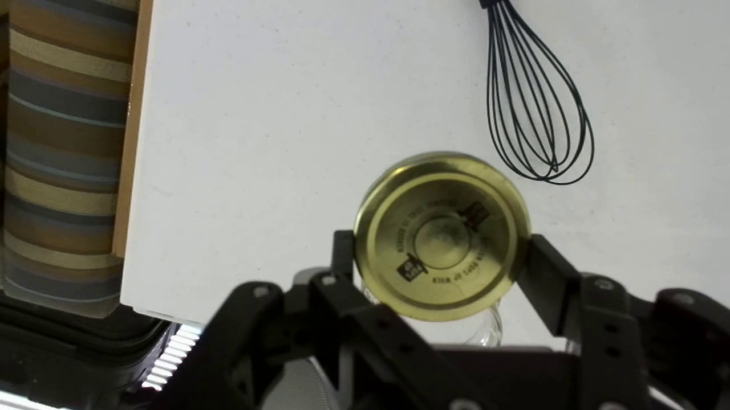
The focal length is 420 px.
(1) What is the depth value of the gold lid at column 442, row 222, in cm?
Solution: Roughly 15.6 cm.
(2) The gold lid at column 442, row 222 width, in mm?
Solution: Roughly 65 mm.
